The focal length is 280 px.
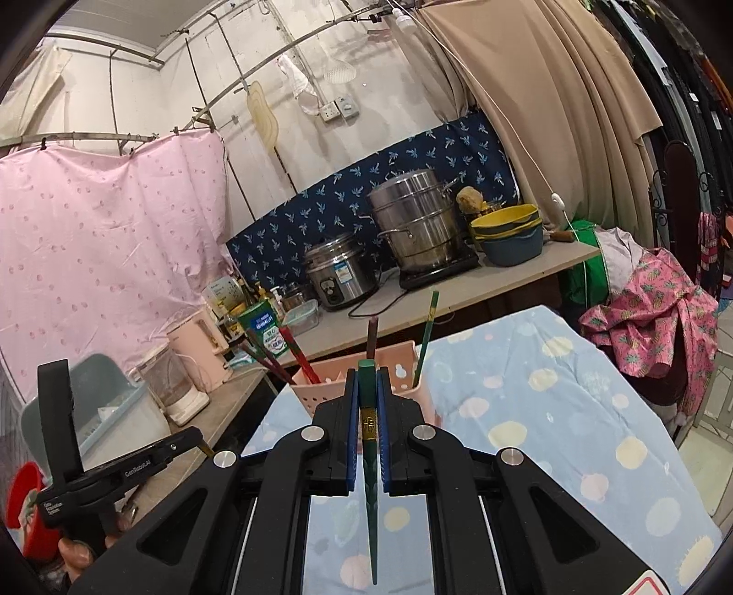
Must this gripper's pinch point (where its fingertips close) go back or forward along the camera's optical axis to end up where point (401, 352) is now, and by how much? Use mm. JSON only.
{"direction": "forward", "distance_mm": 263}

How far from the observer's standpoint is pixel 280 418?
58.1 centimetres

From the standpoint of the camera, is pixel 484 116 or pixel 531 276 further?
pixel 484 116

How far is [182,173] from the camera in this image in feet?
3.410

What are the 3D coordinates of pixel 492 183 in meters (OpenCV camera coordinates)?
(0.513, -0.512, 1.014)

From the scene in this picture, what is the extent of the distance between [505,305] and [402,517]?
2.359 ft

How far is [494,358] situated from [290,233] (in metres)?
1.128

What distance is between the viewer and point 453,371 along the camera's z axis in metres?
0.507

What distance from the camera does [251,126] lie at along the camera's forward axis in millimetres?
1216

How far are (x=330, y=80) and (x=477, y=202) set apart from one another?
82.4 centimetres

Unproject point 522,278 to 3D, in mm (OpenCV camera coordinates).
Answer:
(410, -77, 679)

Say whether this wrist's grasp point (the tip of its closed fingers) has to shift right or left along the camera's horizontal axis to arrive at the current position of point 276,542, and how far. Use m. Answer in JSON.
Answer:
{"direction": "left", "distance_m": 0.019}

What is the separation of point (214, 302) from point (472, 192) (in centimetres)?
121.4

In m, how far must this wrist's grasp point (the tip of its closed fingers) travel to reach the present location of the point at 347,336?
0.712

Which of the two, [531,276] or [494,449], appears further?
[531,276]

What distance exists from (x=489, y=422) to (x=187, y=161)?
1583 millimetres

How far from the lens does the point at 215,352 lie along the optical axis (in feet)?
2.725

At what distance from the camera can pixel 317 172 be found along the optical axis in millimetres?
1291

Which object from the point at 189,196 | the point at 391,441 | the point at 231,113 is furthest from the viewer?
the point at 231,113

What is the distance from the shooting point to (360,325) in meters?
0.880

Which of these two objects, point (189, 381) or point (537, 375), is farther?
point (189, 381)

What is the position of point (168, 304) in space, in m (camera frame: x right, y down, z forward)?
(-0.793, -0.014, 0.924)

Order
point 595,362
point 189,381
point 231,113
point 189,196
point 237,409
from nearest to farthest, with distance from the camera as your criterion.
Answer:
1. point 595,362
2. point 237,409
3. point 189,381
4. point 189,196
5. point 231,113

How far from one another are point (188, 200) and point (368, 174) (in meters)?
0.862

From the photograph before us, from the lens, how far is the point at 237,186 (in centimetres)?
135.1

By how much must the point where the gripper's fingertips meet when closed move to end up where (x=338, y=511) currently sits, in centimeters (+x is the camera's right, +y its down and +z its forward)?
(-4.2, 24.0, 18.2)

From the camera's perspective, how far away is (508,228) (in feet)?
2.329
